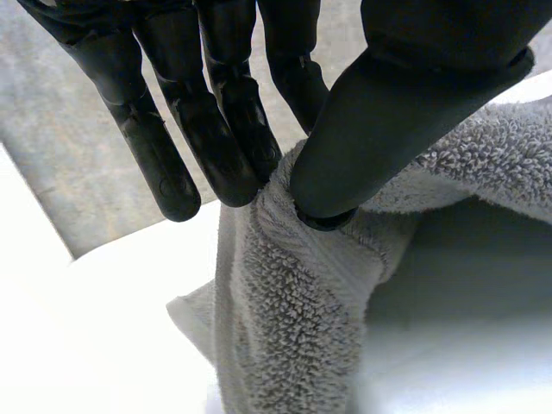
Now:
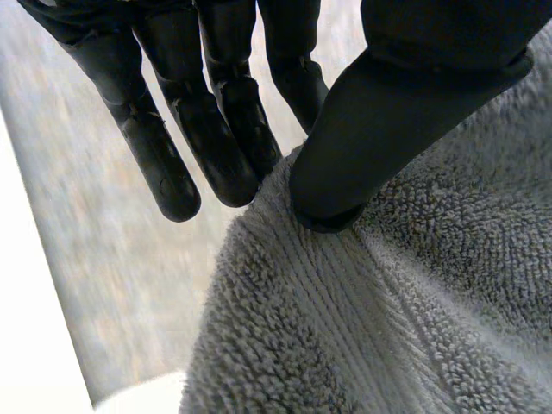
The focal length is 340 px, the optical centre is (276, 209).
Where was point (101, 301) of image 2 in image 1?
[58, 156]
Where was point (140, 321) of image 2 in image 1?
[105, 175]
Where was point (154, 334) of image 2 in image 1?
[123, 187]
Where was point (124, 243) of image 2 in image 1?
[69, 90]
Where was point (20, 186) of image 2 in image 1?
out of view
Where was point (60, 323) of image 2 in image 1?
[19, 180]
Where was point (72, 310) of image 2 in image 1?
[29, 167]
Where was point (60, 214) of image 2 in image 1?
out of view
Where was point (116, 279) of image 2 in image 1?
[69, 131]
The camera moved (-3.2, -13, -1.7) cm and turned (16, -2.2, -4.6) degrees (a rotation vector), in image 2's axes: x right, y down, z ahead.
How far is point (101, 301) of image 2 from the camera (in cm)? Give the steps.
Match in image 1: (58, 156)
Lens distortion: small
Corrected for the turn = (58, 156) rotated by (-16, 2.2, 4.6) degrees = (79, 235)
Shift in y = 235 - 301 = -66 px
Pixels from centre = 235 - 209 = 26 px
Depth = (focal length * move down - pixels from centre * move ahead) / shift = (340 * (-13) - 26 * (-1.7)) / (-66) = (-4420 - (-44.2)) / (-66) = -4375.8 / (-66) = 66.3 cm
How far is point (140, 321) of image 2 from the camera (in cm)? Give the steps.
Match in image 1: (105, 175)
Lens distortion: small
Corrected for the turn = (105, 175) rotated by (-16, 2.2, 4.6) degrees = (120, 257)
Shift in y = 257 - 321 = -64 px
Pixels from centre = 257 - 209 = 48 px
Depth = (focal length * move down - pixels from centre * move ahead) / shift = (340 * (-13) - 48 * (-1.7)) / (-64) = (-4420 - (-81.6)) / (-64) = -4338.4 / (-64) = 67.8 cm
